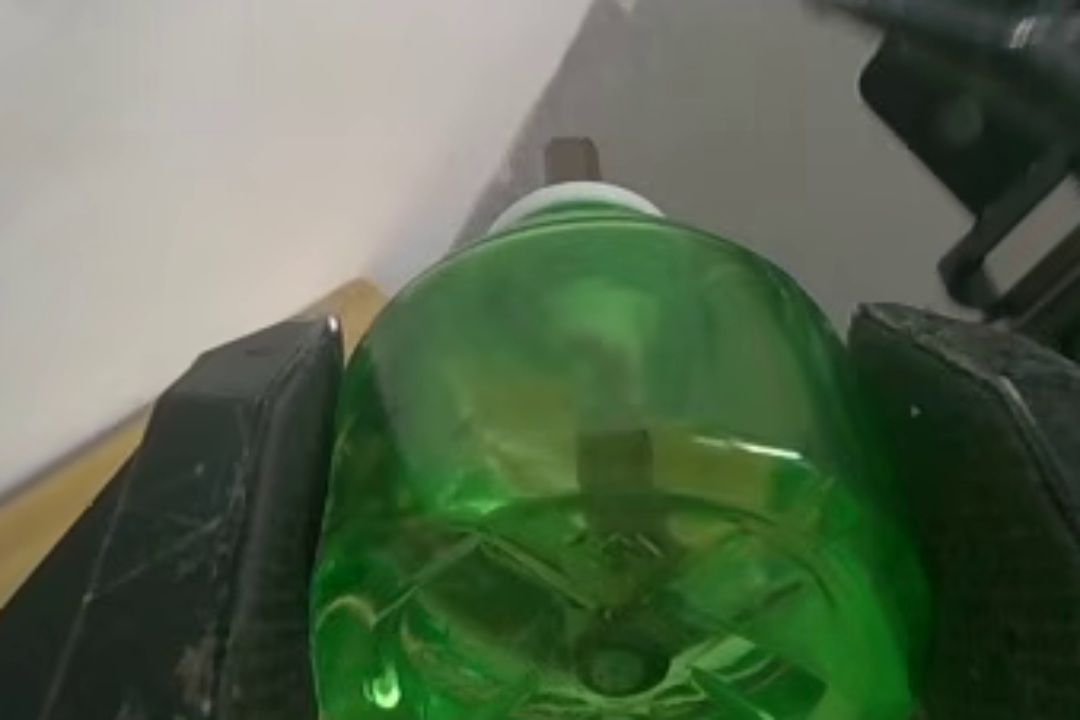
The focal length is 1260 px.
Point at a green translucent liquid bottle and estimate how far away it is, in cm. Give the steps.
Location: (616, 600)
Edge pixels: (332, 482), (914, 572)
Span in the image = √((914 − 332)² + (572 − 482)²) = 589 px
Real span ≈ 3.9 cm
Depth = focal length × real span ÷ span in the image = 1260 × 3.9 ÷ 589 = 8.3 cm
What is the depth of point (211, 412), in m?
0.081
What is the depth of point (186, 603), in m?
0.063
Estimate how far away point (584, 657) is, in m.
0.085
